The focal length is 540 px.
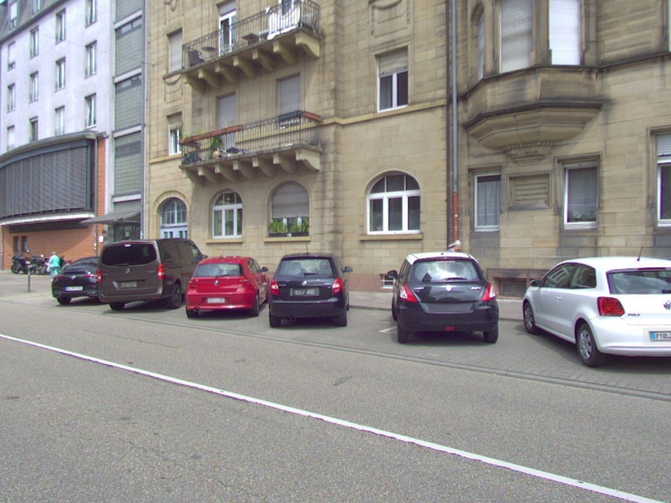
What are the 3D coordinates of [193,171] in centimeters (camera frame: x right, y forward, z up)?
(-560, 2078, 304)

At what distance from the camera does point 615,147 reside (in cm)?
1275

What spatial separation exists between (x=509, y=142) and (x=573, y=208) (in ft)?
7.39

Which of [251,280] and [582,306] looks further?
[251,280]

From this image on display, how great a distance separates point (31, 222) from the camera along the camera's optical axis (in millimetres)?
30196

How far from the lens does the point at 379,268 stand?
16.7m

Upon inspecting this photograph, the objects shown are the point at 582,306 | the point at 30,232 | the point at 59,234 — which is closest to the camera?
the point at 582,306

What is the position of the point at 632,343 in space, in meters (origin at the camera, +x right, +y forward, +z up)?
(3.73, 7.10, -1.13)

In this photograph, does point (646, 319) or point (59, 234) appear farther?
point (59, 234)

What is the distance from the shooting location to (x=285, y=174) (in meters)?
18.6

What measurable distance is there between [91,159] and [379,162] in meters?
18.6

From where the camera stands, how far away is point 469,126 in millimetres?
14625

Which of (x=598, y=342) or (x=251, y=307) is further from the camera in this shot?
(x=251, y=307)

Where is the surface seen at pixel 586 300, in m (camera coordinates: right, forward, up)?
(3.51, 7.84, -0.66)

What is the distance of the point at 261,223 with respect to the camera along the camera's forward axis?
19316 mm

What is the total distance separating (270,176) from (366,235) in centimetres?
425

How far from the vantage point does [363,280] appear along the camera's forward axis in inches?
670

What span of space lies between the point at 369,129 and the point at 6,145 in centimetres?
2974

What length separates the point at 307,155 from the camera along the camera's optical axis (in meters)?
17.1

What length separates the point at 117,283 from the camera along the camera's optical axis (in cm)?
1360

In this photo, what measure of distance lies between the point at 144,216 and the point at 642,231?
19.9 meters

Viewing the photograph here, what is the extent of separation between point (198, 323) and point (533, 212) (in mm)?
8636

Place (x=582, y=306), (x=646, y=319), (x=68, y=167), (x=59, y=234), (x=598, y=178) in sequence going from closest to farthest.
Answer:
(x=646, y=319), (x=582, y=306), (x=598, y=178), (x=68, y=167), (x=59, y=234)
